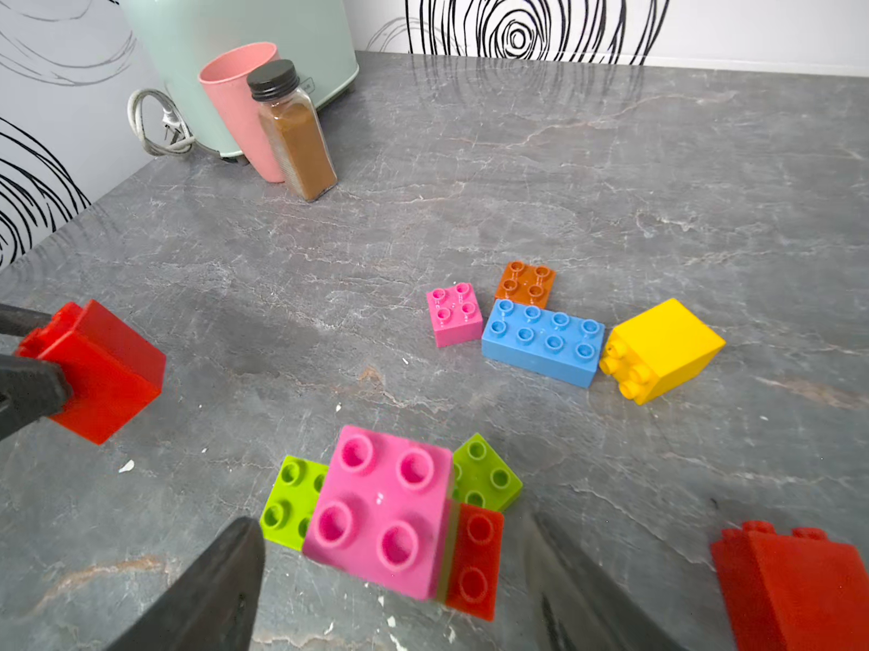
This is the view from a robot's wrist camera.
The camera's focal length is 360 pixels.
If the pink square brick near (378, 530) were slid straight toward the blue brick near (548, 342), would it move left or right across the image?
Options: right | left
right

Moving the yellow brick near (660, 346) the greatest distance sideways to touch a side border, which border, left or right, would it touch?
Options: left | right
left

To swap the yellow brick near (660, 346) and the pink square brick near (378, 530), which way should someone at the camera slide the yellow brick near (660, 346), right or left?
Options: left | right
left

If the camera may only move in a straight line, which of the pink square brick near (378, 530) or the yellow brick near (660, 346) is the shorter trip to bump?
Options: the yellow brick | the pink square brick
the pink square brick

